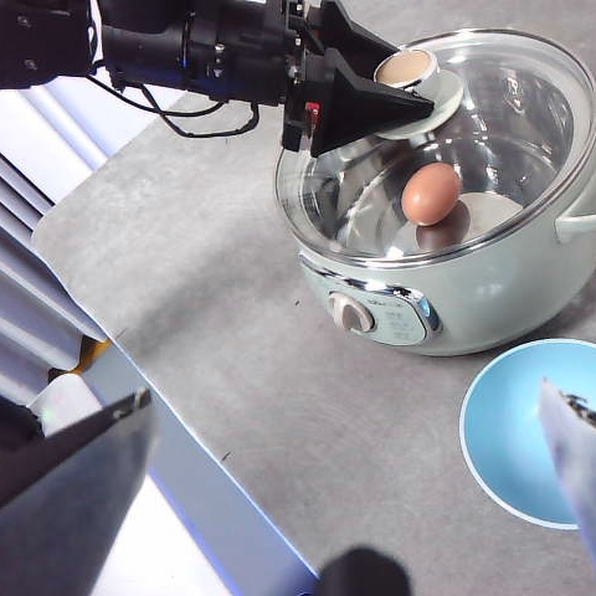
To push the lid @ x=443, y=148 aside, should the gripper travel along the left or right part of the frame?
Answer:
right
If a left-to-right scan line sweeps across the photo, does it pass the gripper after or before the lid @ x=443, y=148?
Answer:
before
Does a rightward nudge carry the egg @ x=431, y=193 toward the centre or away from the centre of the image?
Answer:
away from the centre
